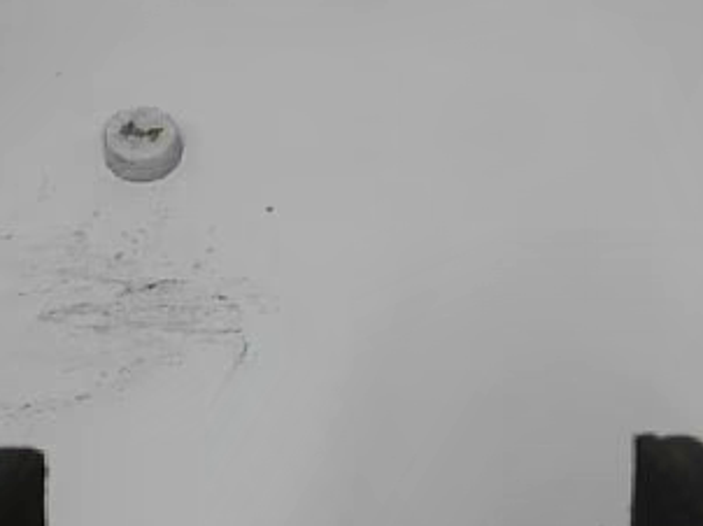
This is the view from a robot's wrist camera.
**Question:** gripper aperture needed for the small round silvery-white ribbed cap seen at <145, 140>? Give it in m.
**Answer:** My estimate is 0.029 metres.

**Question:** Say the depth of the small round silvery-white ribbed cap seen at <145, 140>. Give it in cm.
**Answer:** Looks like 44.6 centimetres.

